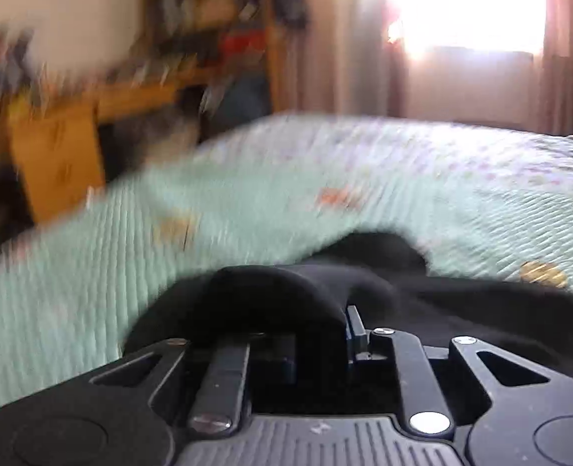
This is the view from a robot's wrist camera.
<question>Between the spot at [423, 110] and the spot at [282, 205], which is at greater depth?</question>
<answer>spot at [423, 110]</answer>
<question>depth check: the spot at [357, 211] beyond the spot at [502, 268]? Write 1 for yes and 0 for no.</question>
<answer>1</answer>
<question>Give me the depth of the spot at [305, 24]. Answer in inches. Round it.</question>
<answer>81</answer>
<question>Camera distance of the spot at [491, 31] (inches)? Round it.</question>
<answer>73</answer>
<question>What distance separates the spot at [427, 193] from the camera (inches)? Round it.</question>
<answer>29</answer>
